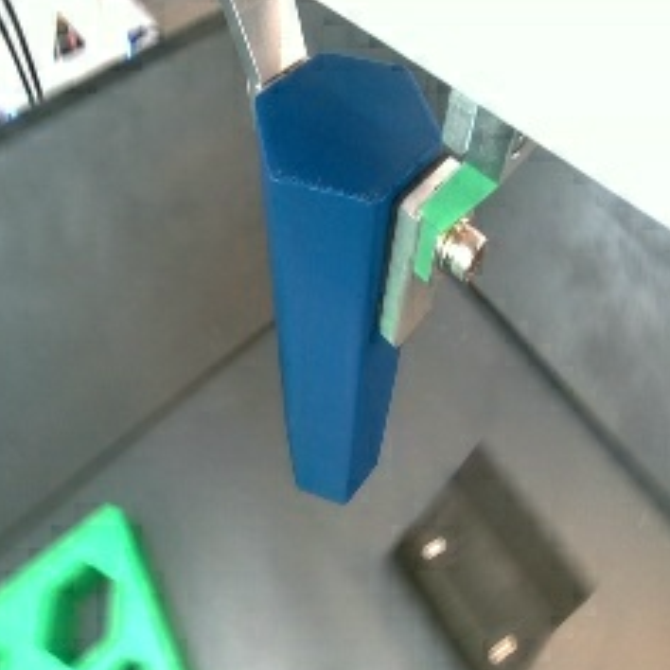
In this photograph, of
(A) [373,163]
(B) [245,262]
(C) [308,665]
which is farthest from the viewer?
(B) [245,262]

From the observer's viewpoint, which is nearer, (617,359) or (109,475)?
(109,475)

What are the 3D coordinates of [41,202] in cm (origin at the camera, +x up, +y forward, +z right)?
(8.0, 34.5, -23.6)

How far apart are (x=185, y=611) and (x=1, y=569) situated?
0.160m

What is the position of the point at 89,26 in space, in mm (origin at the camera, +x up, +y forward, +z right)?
(251, 472, -267)

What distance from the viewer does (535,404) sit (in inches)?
17.93

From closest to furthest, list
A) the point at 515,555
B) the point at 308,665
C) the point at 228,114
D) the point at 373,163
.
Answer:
the point at 373,163 < the point at 308,665 < the point at 515,555 < the point at 228,114

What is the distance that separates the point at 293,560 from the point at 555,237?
1.141 ft

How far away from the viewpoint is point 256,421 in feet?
1.399

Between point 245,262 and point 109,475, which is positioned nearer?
point 109,475

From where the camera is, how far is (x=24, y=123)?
333 mm

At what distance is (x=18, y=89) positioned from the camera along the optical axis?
483 mm

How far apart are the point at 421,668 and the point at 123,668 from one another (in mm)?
225

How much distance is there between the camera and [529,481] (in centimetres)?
42.1

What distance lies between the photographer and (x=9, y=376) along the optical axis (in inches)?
13.67

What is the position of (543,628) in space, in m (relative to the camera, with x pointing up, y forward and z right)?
(-0.180, 0.363, 0.170)

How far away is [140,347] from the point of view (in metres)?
0.400

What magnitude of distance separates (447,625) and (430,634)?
3.0cm

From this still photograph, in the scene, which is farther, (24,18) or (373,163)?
(24,18)

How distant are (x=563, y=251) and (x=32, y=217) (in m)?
0.483

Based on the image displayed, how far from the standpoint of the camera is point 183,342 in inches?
16.57

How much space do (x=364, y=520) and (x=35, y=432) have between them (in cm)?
29.0

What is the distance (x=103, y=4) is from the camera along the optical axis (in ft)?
2.028
